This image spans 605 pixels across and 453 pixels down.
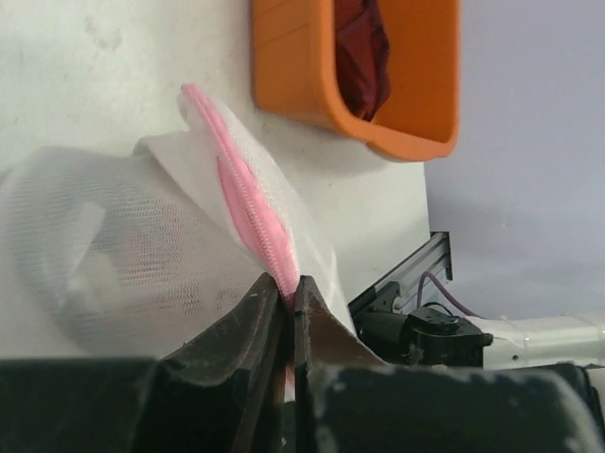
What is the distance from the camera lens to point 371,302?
1.887 feet

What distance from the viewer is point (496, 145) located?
69.4 cm

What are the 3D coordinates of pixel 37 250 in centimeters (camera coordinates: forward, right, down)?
(21.1, -12.8, 1.2)

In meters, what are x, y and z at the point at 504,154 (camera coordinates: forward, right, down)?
(0.691, 0.320, -0.113)

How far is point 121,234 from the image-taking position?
0.199 m

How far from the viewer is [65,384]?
3.2 cm

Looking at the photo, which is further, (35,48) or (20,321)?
(35,48)

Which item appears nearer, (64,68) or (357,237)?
(64,68)

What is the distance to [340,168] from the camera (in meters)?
0.522

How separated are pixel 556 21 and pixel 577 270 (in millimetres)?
366

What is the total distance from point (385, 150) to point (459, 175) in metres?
0.410

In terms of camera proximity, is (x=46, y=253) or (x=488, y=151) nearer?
(x=46, y=253)

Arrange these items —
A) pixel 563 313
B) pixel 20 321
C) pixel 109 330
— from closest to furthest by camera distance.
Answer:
pixel 109 330 < pixel 20 321 < pixel 563 313

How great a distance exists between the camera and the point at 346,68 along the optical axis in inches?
17.69

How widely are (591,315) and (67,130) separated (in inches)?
21.89

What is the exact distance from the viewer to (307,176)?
47.2cm

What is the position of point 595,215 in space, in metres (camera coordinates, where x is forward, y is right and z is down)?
(0.637, 0.430, -0.016)

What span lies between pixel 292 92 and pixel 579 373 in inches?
10.65

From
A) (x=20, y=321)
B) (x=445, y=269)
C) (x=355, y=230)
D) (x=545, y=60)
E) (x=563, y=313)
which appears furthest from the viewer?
(x=445, y=269)

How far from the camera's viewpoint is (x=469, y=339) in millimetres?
459

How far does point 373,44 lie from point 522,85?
27.1 cm

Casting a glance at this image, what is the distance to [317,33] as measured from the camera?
12.19 inches

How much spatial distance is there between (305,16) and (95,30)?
147 millimetres
